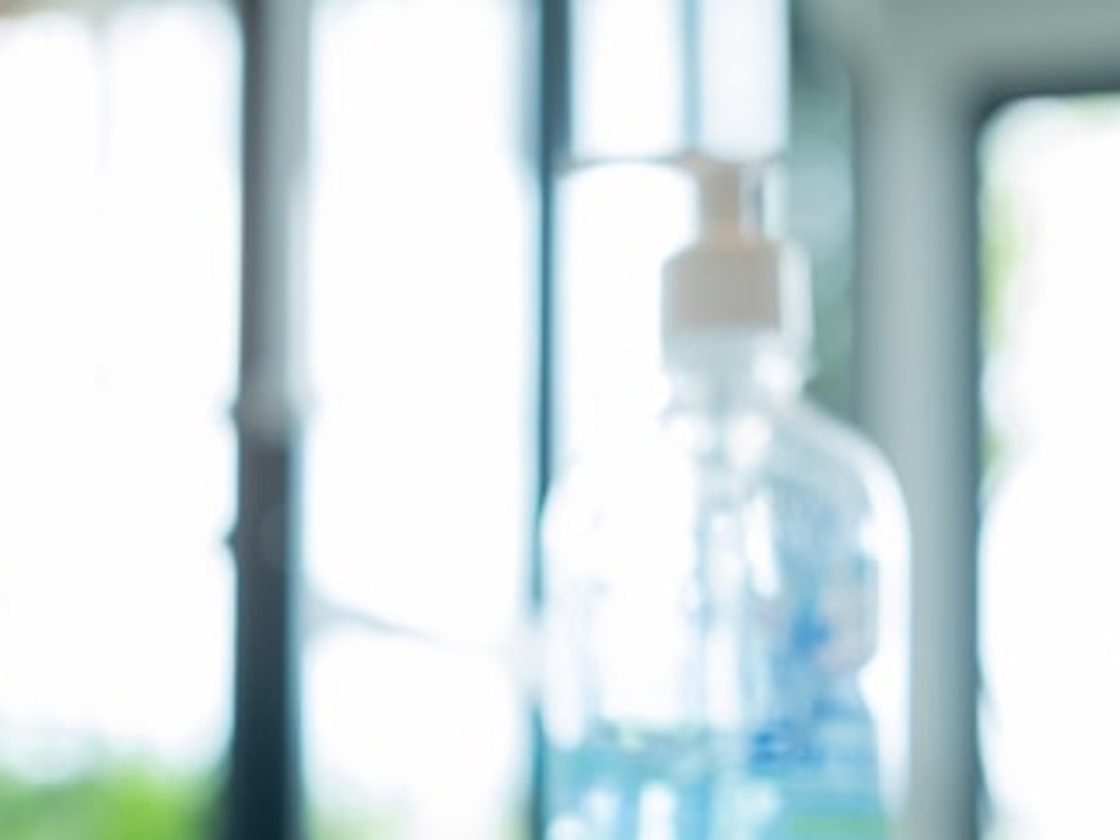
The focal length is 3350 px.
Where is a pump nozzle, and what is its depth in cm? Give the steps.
Pixel: (733, 264)
Edges: (715, 159), (747, 337)
Apparent size = sqrt((747 - 715)**2 + (337 - 159)**2) = 181 px
True size ~ 3.6 cm
Depth = focal length * true size / apparent size = 3350 * 3.6 / 181 = 66.6 cm
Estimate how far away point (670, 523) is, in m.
0.802
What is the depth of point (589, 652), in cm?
82.9
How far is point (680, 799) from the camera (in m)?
0.781
